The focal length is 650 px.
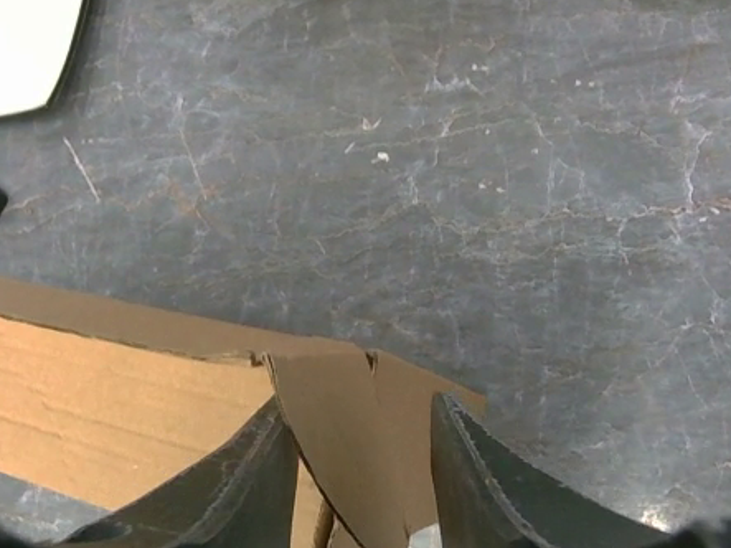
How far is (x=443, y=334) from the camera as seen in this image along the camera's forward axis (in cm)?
35.1

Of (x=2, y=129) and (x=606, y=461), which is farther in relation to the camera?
(x=2, y=129)

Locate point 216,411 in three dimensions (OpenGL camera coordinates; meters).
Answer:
(-0.040, -0.038, -0.174)

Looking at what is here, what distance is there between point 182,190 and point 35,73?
0.524 feet

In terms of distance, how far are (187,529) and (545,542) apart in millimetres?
41

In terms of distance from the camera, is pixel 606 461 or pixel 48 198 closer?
pixel 606 461

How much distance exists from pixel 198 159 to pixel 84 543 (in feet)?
1.289

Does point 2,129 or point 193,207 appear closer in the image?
point 193,207

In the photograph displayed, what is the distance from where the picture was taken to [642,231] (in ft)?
1.081

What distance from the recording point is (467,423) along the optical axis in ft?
0.387

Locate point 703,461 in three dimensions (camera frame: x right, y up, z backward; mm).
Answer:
(159, -88, -293)

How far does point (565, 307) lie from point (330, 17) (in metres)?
0.244

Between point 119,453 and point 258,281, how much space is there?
21.8 cm

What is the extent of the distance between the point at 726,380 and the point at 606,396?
0.181 ft

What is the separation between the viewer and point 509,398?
1.083 ft

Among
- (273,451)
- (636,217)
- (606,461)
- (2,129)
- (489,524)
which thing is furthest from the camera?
(2,129)

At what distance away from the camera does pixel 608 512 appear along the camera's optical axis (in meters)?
0.077

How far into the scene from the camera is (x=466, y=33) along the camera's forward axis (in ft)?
1.292

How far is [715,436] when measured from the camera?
29.4cm

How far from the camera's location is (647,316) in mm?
318

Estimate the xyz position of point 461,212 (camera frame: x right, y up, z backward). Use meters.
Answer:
(0.054, 0.034, -0.366)

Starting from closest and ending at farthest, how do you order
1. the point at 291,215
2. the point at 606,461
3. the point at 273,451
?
1. the point at 273,451
2. the point at 606,461
3. the point at 291,215

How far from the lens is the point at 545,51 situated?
0.374m
